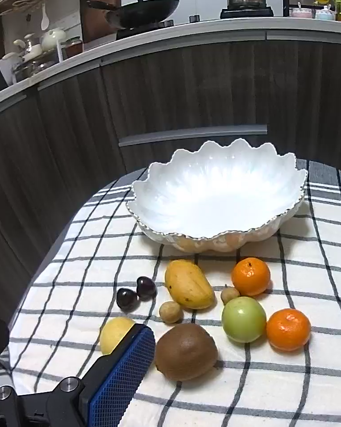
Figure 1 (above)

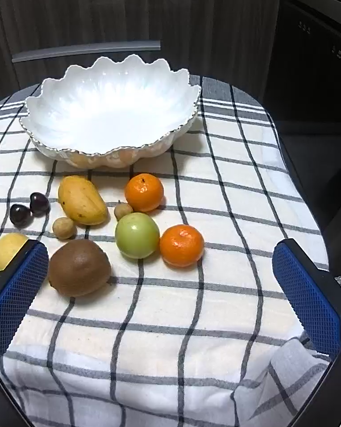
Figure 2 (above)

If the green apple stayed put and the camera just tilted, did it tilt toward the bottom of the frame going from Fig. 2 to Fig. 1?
No

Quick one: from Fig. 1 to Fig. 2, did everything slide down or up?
Up

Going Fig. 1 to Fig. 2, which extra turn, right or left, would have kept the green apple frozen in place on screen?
Left

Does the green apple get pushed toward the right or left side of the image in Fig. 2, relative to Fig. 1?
Left

